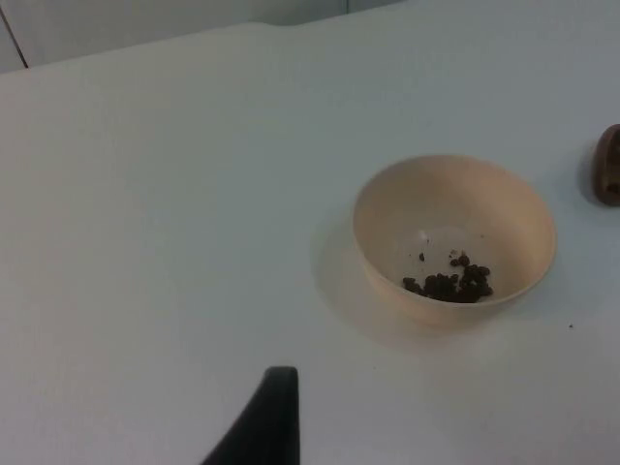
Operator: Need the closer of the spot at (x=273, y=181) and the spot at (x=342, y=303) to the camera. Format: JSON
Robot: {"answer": "spot at (x=342, y=303)"}
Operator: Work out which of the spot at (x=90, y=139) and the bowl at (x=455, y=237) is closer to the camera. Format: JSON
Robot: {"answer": "bowl at (x=455, y=237)"}
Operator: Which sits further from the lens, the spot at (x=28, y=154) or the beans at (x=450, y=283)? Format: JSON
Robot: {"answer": "spot at (x=28, y=154)"}
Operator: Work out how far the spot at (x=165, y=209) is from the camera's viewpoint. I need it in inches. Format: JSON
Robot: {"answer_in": 21.1}
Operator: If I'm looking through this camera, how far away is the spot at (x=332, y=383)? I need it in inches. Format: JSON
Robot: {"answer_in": 16.7}
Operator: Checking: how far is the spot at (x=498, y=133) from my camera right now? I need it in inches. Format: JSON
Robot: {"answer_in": 23.5}
